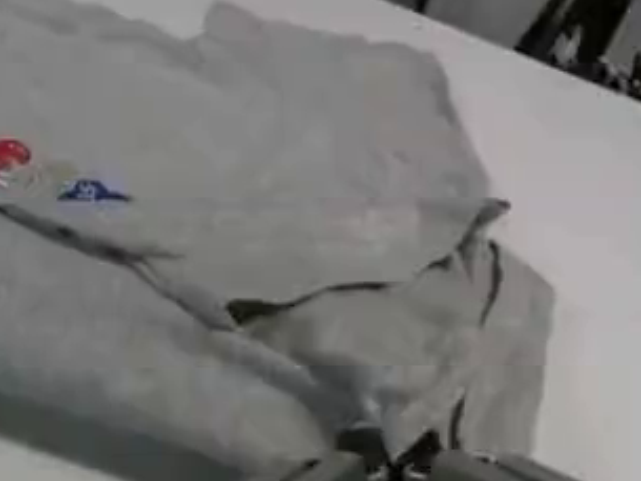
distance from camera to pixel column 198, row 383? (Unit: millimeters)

225

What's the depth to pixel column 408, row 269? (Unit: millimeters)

317

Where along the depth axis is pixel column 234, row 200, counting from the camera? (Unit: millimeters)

342

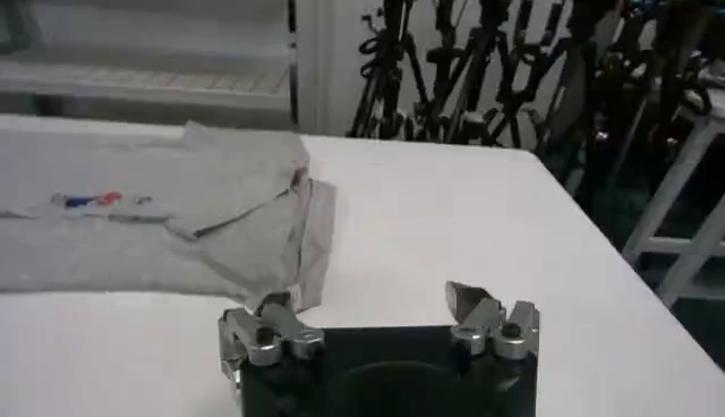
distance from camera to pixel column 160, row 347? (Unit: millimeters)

284

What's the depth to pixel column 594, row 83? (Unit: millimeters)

1100

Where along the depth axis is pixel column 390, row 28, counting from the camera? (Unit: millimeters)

1016

